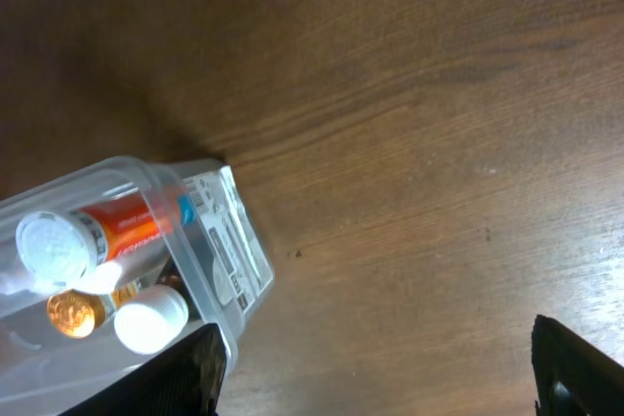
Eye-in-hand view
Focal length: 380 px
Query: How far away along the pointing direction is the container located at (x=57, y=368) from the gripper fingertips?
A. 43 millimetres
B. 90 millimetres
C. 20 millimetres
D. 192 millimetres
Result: D
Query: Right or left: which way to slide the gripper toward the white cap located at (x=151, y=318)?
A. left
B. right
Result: A
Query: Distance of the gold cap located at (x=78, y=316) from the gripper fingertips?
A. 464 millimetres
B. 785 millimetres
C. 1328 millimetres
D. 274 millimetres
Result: D
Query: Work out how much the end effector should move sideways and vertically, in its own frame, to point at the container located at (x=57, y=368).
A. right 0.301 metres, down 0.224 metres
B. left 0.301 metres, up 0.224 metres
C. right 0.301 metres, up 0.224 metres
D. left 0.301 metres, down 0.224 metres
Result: D
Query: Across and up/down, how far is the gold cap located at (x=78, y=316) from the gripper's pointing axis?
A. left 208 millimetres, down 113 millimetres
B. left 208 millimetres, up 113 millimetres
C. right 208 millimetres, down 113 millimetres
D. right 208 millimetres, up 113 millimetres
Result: A
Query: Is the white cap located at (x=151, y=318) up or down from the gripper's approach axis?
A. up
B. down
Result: B
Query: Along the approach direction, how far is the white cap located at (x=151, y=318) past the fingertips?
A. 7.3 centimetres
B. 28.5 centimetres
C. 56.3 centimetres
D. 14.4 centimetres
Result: A
